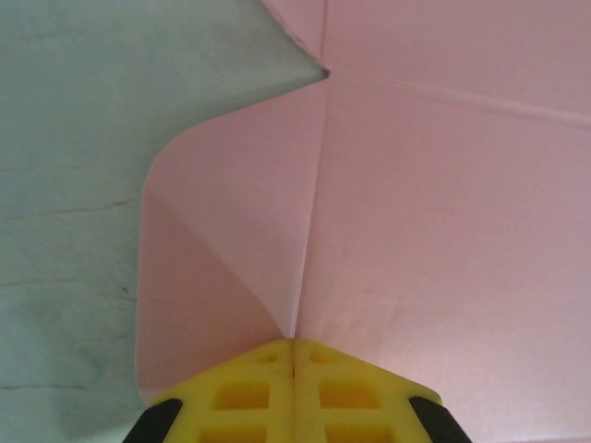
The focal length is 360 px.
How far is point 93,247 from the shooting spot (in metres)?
0.08

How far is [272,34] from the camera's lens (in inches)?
3.08

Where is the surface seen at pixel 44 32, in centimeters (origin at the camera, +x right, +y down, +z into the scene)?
(-4.7, -3.6, 6.9)

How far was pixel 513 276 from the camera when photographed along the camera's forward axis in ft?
0.35

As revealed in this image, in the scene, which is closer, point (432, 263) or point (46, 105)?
point (46, 105)

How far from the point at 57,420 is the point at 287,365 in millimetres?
57

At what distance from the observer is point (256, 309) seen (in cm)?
9.0

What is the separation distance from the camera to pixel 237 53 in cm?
7.7

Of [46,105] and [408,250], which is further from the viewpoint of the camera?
[408,250]

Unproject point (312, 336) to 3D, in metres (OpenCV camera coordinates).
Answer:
(0.006, 0.030, 0.095)

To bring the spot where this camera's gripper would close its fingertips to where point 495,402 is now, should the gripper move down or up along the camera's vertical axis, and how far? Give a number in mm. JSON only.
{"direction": "down", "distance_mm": 22}

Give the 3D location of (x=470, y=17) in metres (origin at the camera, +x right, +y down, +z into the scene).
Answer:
(0.044, -0.050, 0.088)

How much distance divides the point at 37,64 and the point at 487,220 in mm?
112

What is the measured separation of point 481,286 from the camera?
0.10 m

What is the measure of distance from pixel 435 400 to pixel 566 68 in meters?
0.09

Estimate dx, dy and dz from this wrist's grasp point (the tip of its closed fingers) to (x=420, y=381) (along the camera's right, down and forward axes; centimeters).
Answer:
(3.8, 1.2, 1.3)

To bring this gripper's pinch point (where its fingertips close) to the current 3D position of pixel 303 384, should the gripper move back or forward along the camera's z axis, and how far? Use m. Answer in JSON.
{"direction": "back", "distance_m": 0.025}

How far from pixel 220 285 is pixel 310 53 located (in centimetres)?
5.7

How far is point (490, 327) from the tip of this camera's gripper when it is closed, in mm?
61

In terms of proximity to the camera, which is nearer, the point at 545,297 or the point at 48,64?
the point at 48,64

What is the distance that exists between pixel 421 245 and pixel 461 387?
0.05 metres

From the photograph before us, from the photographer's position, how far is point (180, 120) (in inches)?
3.04

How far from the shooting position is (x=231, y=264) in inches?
3.37

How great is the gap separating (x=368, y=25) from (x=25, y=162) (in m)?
0.08

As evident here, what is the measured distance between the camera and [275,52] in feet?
0.26
